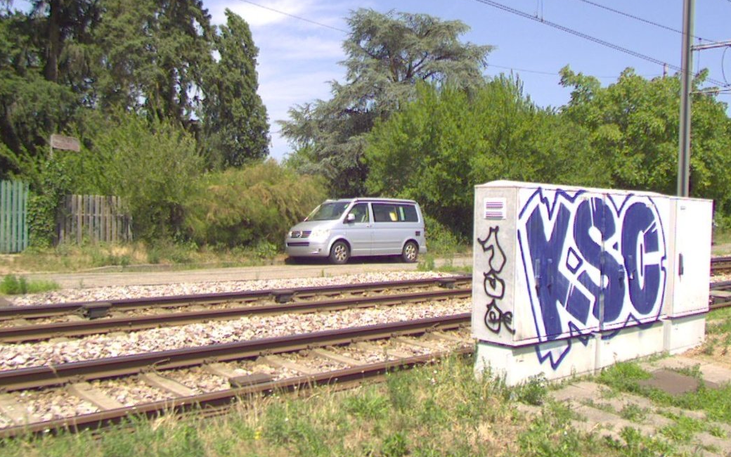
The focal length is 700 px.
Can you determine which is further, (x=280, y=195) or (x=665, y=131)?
(x=665, y=131)

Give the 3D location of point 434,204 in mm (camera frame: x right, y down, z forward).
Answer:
(2712, -939, 27830)

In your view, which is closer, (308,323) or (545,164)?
(308,323)

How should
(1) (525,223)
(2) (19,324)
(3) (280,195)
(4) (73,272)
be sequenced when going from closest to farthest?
1. (1) (525,223)
2. (2) (19,324)
3. (4) (73,272)
4. (3) (280,195)

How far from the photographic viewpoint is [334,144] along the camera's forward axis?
44782 millimetres

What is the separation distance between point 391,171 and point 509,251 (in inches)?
983

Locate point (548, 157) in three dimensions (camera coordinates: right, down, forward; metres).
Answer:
(7.56, -2.81, 29.41)

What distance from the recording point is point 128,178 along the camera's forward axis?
1830 cm

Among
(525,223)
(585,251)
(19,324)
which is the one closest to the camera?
(525,223)

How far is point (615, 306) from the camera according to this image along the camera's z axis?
18.9 ft

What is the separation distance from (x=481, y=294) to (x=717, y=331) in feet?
12.1

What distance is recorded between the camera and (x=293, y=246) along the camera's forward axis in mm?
20092

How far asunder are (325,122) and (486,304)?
4550 centimetres

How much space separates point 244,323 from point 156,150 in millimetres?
11705

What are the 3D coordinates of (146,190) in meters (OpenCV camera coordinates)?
(-5.92, -1.00, 18.49)

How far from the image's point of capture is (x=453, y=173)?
26874mm

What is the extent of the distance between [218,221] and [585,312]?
15169 mm

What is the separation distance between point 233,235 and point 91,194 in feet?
14.3

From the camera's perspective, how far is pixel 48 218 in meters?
17.8

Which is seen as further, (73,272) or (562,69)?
(562,69)

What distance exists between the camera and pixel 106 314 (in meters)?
9.47

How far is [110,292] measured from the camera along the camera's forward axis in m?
10.7

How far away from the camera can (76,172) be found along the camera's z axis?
1880cm
